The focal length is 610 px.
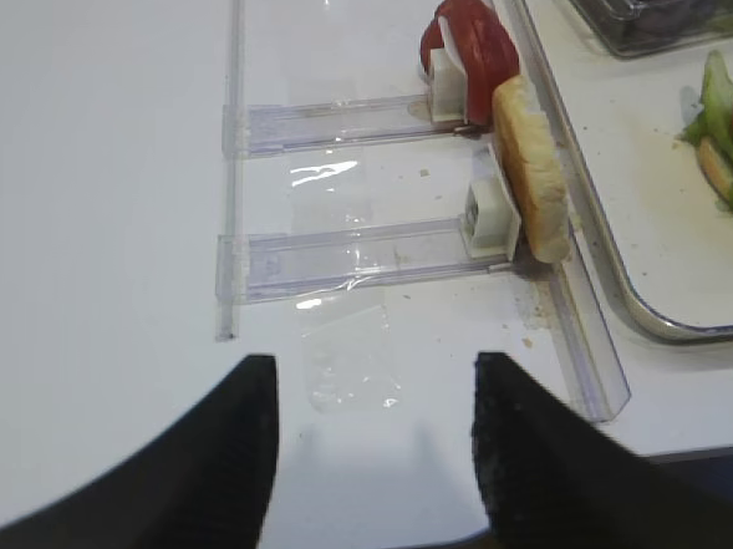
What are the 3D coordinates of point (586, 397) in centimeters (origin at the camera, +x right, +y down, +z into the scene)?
(10.2, 5.7, 28.3)

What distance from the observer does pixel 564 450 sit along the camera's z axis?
0.265 ft

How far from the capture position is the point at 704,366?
0.289m

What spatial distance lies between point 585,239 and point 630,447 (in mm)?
111

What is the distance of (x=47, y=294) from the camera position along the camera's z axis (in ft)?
1.065

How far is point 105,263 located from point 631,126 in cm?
31.4

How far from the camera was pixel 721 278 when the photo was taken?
1.018 ft

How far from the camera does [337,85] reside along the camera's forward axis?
40.0 centimetres

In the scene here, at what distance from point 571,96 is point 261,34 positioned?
8.54 inches

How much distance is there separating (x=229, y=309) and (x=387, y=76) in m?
0.193

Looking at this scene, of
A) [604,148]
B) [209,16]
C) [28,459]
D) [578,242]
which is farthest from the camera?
[209,16]

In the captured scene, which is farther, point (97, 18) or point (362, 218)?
point (97, 18)

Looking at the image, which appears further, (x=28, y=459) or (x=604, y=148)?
(x=604, y=148)

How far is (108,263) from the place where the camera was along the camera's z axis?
33.3 centimetres

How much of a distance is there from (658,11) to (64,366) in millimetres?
398

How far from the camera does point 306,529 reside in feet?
0.853

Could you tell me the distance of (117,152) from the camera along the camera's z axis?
37.5 cm

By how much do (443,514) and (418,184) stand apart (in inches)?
7.07

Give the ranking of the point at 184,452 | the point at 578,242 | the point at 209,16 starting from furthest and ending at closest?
the point at 209,16, the point at 578,242, the point at 184,452

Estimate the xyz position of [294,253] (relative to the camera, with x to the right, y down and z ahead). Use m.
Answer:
(-0.039, -0.012, 0.332)

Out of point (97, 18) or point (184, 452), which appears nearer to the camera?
point (184, 452)

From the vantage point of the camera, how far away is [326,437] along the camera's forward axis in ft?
0.917

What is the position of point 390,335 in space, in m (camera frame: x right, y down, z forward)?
(0.012, 0.030, 0.305)
